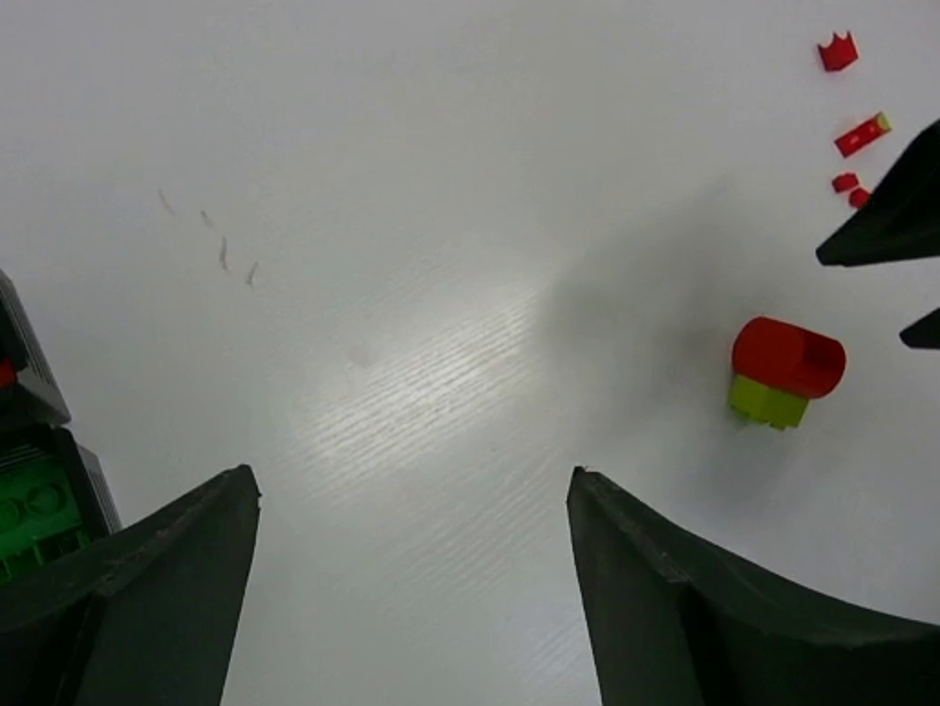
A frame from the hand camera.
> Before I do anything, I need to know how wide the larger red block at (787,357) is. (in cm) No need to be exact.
Approx. 4 cm
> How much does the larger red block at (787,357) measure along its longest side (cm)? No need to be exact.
Approx. 6 cm
